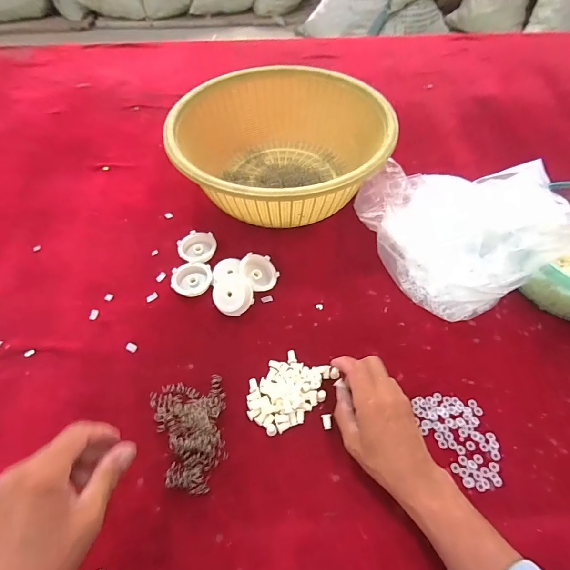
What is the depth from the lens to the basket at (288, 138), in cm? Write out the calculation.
Edges: (162, 142), (397, 142)
Actual size across the view ~ 41.3 cm
Size in pixels = 397 - 162 = 235 px
Focal length ~ 340 px
Distance = focal length * actual size / size in pixels = 340 * 41.3 / 235 = 59.8 cm
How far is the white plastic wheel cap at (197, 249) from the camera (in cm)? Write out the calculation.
Edges: (177, 245), (217, 245)
Actual size across the view ~ 6.5 cm
Size in pixels = 217 - 177 = 40 px
Distance = focal length * actual size / size in pixels = 340 * 6.5 / 40 = 55.2 cm
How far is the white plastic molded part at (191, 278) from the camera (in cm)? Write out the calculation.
Edges: (170, 279), (212, 279)
Actual size across the view ~ 6.3 cm
Size in pixels = 212 - 170 = 42 px
Distance = focal length * actual size / size in pixels = 340 * 6.3 / 42 = 51.0 cm
